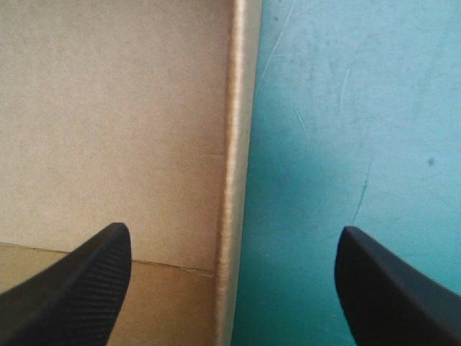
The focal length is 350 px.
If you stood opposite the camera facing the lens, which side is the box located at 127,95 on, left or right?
Right.
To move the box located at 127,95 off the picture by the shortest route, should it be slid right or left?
Left.
